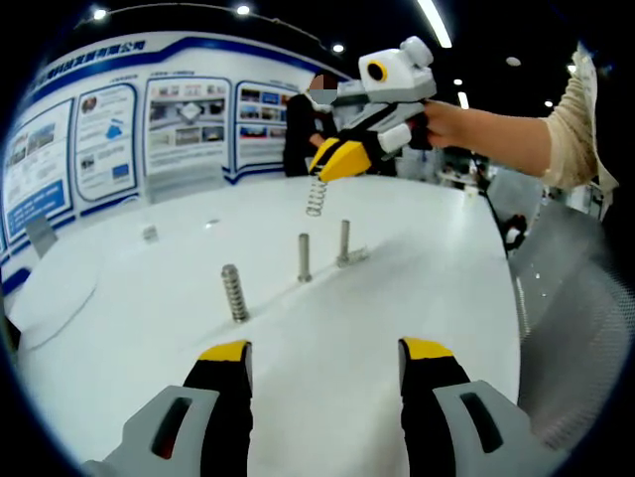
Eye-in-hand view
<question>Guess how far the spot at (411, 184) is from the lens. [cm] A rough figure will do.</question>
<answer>128 cm</answer>
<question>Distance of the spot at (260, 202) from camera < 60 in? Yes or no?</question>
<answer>yes</answer>
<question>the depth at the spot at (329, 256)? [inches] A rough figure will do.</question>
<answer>12 in</answer>
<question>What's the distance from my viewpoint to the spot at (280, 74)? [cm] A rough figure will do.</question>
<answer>199 cm</answer>
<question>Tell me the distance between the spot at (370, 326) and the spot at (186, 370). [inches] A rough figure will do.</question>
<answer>7 in</answer>
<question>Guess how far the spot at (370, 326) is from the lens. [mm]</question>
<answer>184 mm</answer>
